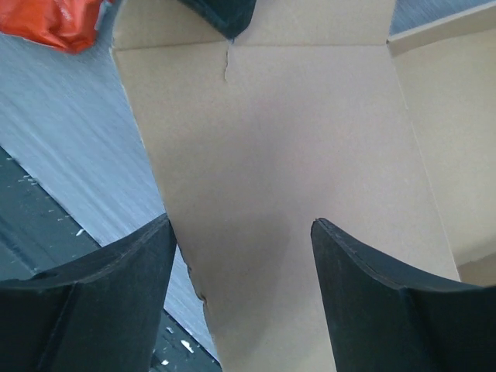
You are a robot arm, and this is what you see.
- aim check on the cardboard at (277, 129), tolerance 0.4 inches
True or false?
- false
- I need to know whether the snack bag at (64, 25) is less than 5 inches from the hand's fingertips. True or false?
- false
- How much farther forward along the gripper's axis is the cardboard at (277, 129) than the fingertips in inches?
- 2.0 inches
